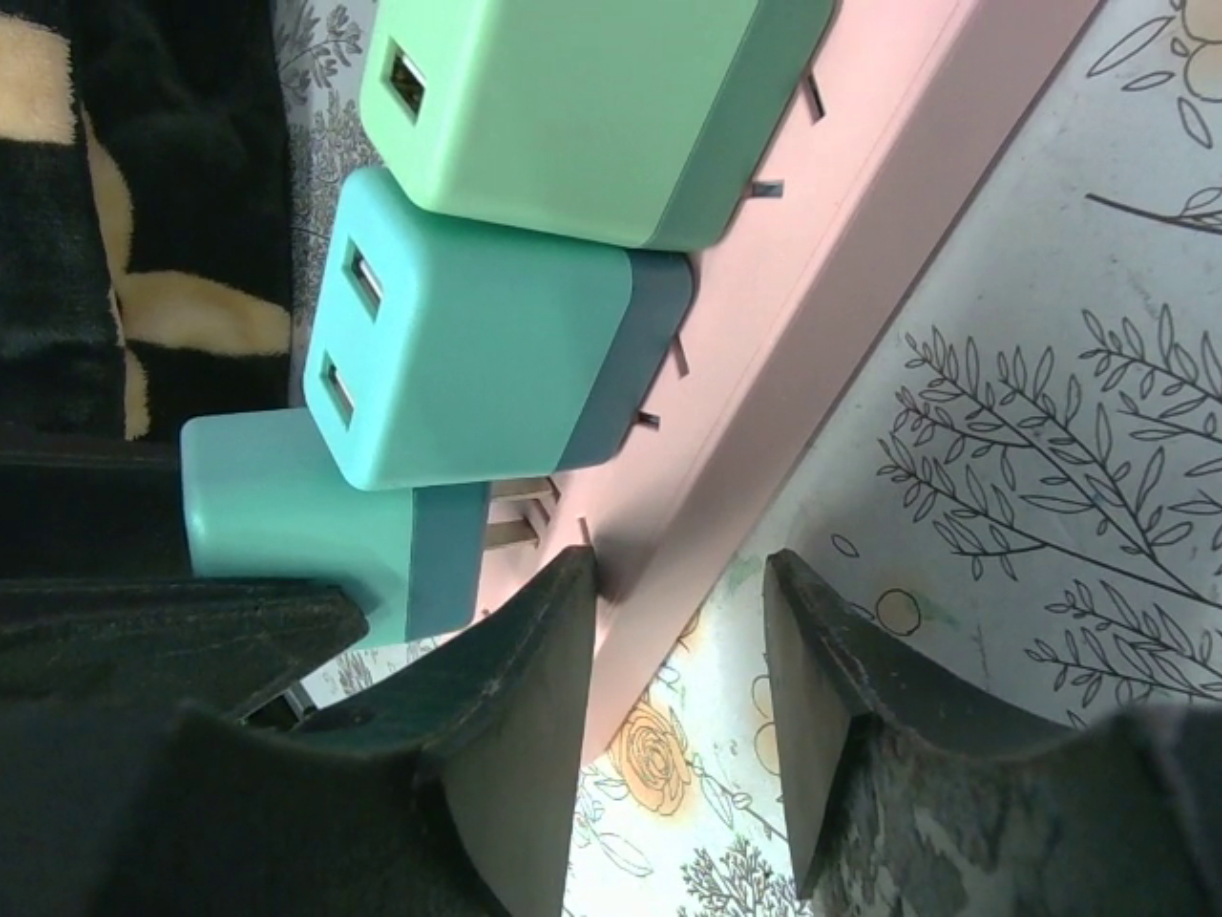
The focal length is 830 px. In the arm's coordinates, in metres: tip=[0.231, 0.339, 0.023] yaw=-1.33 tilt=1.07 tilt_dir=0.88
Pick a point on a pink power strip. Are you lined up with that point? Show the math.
Pink power strip: pixel (881, 213)
Where the gripper would land if it went straight down: (681, 569)
Gap right in the picture ≈ 0.045 m
Gap up in the picture ≈ 0.055 m
Picture right, in the arm's axes = (cos(yaw), sin(yaw)) = (cos(-1.33), sin(-1.33)) = (0.238, -0.971)
Picture up, in the arm's axes = (-sin(yaw), cos(yaw)) = (0.971, 0.238)
Move = gap right · picture right + gap up · picture up = 0.045 · (0.238, -0.971) + 0.055 · (0.971, 0.238) = (0.064, -0.031) m
Target = tip + move = (0.231, 0.339) + (0.064, -0.031) = (0.295, 0.308) m
Length of the move = √(0.064² + (-0.031)²) = 0.071 m
Lined up (within 0.02 m)? 0.071 ≥ 0.02, so no
